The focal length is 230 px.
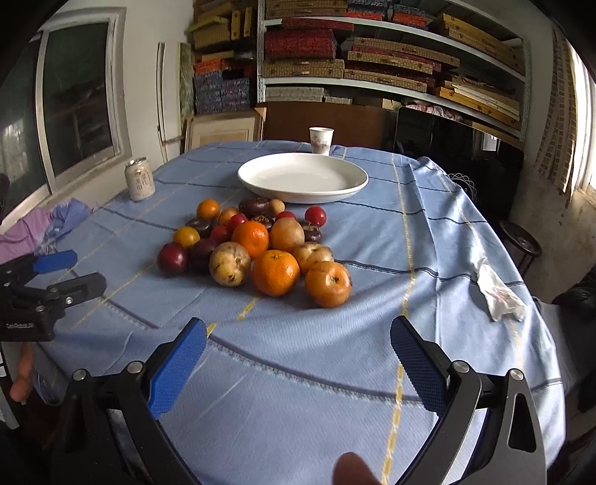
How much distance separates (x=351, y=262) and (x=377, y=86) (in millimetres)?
1403

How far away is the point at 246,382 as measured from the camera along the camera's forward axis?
14.4 cm

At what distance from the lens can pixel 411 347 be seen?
0.272 feet

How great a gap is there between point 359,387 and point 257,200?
257 mm

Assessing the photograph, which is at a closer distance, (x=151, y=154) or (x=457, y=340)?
(x=457, y=340)

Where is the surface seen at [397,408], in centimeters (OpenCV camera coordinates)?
(7.4, 11.6, 13.3)

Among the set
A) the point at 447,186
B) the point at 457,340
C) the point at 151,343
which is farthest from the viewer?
the point at 447,186

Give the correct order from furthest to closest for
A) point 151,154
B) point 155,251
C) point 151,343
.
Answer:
point 151,154 → point 155,251 → point 151,343

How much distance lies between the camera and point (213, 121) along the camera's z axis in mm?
1393

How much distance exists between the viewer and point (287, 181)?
18.23 inches

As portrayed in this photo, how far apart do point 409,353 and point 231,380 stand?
0.123m

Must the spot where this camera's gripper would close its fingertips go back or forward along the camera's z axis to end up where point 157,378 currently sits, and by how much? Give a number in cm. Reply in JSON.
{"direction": "back", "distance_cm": 7.1}

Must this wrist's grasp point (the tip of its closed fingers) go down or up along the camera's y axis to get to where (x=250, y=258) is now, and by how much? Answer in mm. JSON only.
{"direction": "up", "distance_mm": 32}

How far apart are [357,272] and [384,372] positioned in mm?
127

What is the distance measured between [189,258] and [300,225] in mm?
137

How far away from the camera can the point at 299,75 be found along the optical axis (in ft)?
3.787

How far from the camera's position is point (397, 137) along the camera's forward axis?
3.819 feet

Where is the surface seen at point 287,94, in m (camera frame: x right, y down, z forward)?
(-0.084, -1.091, 1.289)

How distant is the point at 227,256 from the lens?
222mm

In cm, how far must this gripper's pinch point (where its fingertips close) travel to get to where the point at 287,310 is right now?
8.6

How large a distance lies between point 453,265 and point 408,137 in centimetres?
120.9

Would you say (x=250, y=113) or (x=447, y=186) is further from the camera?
(x=250, y=113)

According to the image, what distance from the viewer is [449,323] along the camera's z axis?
0.641 feet

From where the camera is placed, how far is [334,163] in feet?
1.691

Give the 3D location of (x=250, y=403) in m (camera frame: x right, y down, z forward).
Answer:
(-0.034, 0.102, 0.131)

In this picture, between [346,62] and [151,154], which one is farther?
[151,154]

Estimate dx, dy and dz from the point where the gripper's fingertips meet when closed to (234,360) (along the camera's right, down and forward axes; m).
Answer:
(-0.051, 0.044, 0.027)
